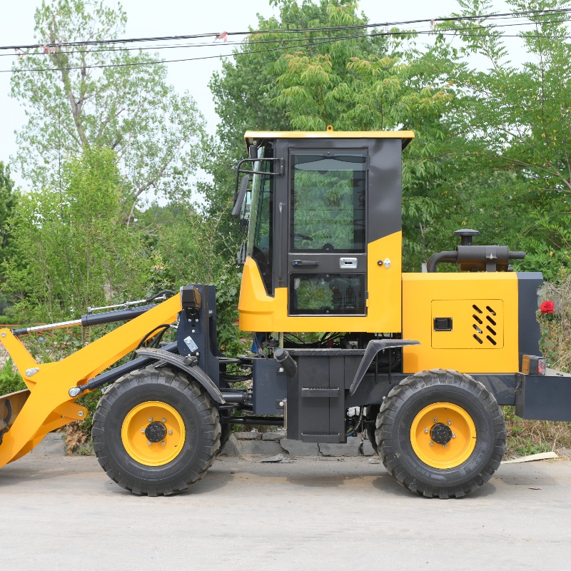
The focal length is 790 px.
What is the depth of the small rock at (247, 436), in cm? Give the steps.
Edges: (233, 434), (262, 434)
Real size ~ 33.1 cm
Size in the image = 262 - 233 = 29 px
Depth = focal length * real size / size in the image = 790 * 33.1 / 29 = 901.7 cm
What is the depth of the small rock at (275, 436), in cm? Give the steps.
Edges: (261, 438), (286, 434)
Real size ~ 27.9 cm
Size in the image = sqrt((286 - 261)**2 + (438 - 434)**2) = 25 px
Depth = focal length * real size / size in the image = 790 * 27.9 / 25 = 881.6 cm
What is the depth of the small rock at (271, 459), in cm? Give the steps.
Edges: (261, 462), (283, 456)
Real size ~ 24.7 cm
Size in the image = sqrt((283 - 261)**2 + (462 - 456)**2) = 23 px
Depth = focal length * real size / size in the image = 790 * 24.7 / 23 = 848.4 cm
